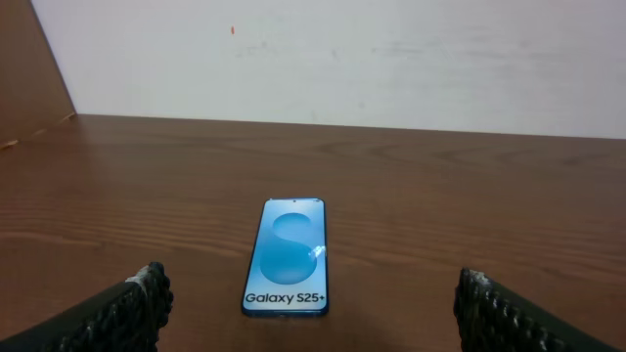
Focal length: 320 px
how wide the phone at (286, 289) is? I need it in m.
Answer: Roughly 0.073 metres
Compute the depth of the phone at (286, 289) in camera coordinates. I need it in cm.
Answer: Roughly 28.1 centimetres
